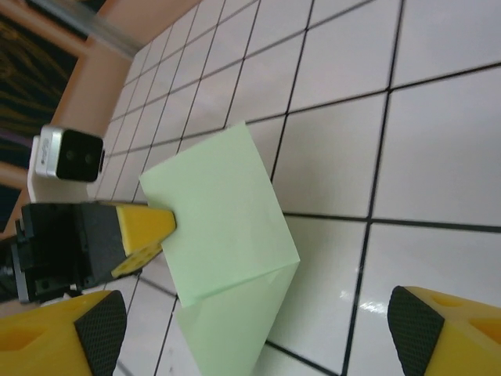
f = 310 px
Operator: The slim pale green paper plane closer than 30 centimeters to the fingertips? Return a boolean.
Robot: true
